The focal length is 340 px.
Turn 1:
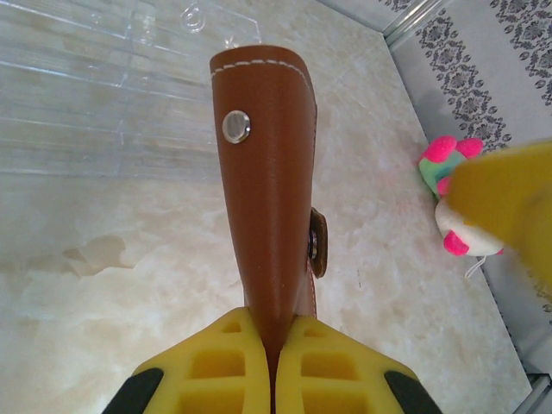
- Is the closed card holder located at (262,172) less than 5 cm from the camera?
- no
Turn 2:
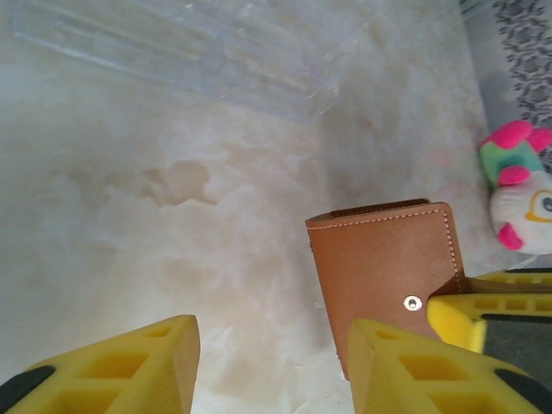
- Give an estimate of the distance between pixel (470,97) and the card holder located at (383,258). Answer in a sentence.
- The actual distance between pixel (470,97) and the card holder located at (383,258) is close to 52.4 cm.
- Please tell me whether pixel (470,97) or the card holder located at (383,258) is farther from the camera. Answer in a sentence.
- Comparing the card holder located at (383,258) and pixel (470,97), the more distant object is pixel (470,97).
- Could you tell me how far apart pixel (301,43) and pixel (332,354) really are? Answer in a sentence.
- Measured in 3D, the distance from pixel (301,43) to pixel (332,354) is 25.5 cm.
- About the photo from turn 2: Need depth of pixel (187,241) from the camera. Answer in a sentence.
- Pixel (187,241) has a depth from the camera of 19.0 cm.
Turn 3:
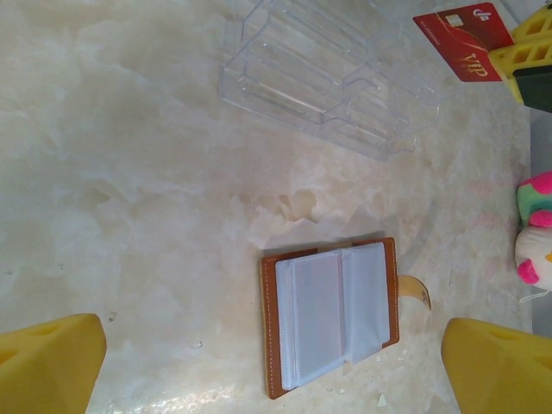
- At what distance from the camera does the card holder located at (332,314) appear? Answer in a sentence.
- Along the camera's viewing axis, the card holder located at (332,314) is 27.6 cm out.
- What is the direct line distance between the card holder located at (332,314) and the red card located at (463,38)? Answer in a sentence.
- The distance of the card holder located at (332,314) from the red card located at (463,38) is about 22.8 cm.
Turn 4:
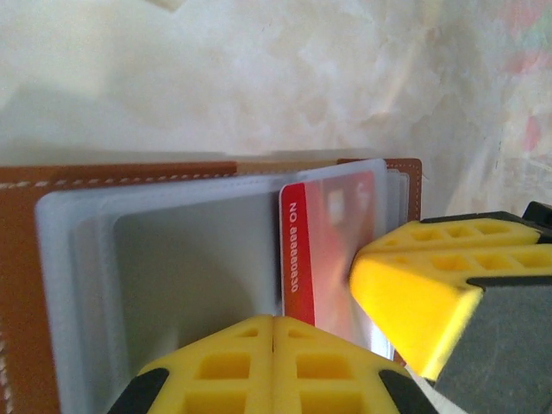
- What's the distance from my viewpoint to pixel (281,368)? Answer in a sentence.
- The z-distance from the camera to pixel (281,368) is 6.4 cm.
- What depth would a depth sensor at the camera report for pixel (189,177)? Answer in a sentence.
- The range from the camera to pixel (189,177) is 8.6 cm.
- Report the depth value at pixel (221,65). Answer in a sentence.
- The range from the camera to pixel (221,65) is 9.1 cm.
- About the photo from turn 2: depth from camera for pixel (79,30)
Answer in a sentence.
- The estimated depth of pixel (79,30) from the camera is 17.6 cm.
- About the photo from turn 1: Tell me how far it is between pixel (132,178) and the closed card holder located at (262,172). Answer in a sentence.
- The vector from pixel (132,178) to the closed card holder located at (262,172) has a length of 22.9 cm.
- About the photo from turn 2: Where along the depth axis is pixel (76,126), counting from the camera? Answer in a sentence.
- Pixel (76,126) lies at roughly 16.5 cm from the camera.
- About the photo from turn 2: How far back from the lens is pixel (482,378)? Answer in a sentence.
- The camera sees pixel (482,378) at a depth of 6.1 cm.
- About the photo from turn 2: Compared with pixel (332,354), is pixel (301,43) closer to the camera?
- no
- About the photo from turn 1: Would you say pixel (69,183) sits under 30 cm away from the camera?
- yes
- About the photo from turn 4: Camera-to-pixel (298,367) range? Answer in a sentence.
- Seen from the camera, pixel (298,367) lies at a depth of 7.0 cm.
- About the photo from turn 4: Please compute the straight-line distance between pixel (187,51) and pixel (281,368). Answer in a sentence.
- The 3D distance between pixel (187,51) and pixel (281,368) comes to 7.6 cm.
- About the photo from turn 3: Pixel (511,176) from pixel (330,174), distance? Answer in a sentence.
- Pixel (511,176) and pixel (330,174) are 45.5 cm apart.
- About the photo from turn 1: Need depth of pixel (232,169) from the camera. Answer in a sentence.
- The distance between the lens and pixel (232,169) is 7.2 cm.
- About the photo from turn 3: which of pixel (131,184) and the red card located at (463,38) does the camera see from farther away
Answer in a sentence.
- Of pixel (131,184) and the red card located at (463,38), the one sitting further away is the red card located at (463,38).
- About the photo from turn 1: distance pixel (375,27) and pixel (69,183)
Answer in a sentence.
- The distance of pixel (375,27) from pixel (69,183) is about 72.6 cm.
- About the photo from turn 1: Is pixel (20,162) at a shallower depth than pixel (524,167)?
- no
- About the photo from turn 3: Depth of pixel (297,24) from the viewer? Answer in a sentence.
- The distance between the lens and pixel (297,24) is 28.3 cm.
